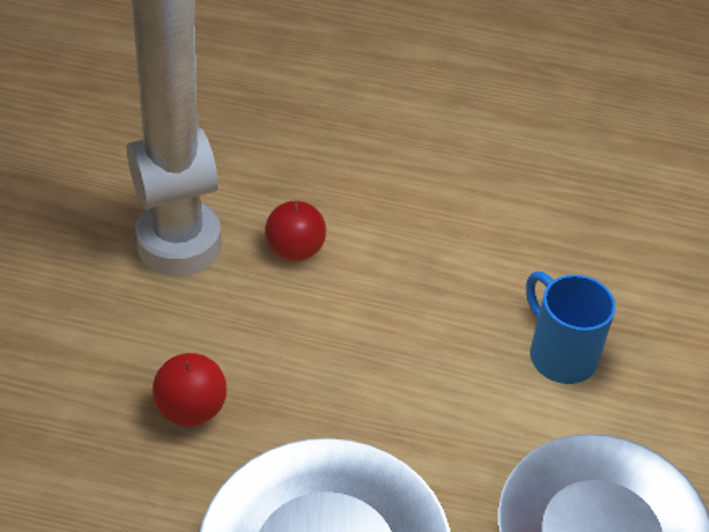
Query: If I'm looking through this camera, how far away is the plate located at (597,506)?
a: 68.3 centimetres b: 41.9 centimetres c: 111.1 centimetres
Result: c
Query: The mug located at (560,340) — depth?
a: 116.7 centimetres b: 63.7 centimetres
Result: a
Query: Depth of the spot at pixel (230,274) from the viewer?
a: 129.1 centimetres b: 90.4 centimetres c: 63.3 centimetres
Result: a
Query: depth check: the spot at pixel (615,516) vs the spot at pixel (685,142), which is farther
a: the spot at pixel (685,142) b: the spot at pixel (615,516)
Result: a
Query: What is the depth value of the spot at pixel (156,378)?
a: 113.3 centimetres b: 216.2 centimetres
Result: a
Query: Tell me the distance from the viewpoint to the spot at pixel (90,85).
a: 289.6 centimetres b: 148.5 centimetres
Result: b
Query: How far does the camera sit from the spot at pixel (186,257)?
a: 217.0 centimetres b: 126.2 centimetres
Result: b
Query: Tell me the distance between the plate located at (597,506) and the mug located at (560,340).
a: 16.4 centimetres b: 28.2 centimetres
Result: a
